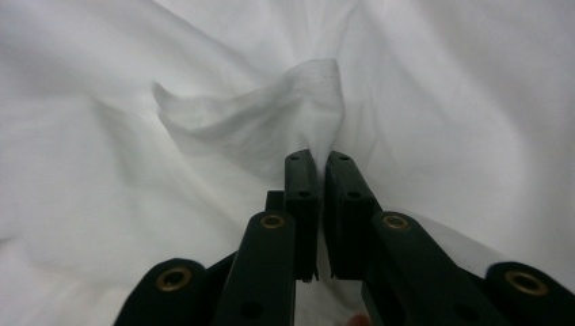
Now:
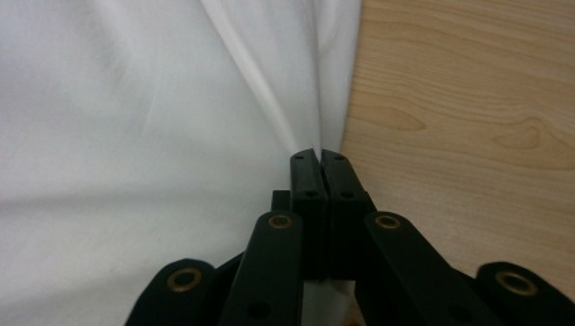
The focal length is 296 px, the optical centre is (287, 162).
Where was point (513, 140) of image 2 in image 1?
out of view
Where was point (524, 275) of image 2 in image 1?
on the gripper
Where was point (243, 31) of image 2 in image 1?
out of view
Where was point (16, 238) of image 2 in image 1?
[319, 122]
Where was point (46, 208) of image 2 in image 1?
[337, 106]
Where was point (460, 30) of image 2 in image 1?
out of view
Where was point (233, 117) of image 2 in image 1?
[478, 64]
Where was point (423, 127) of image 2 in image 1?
out of view
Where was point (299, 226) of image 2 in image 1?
on the gripper
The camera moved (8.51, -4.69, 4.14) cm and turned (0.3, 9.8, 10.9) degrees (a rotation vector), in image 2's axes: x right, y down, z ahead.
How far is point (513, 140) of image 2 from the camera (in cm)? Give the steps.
Match in image 1: out of view, so can't triangulate
Depth: about 12.4 cm
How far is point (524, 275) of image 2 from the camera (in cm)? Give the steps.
Match in image 1: it moves with the camera, so can't triangulate
Depth: about 5.7 cm
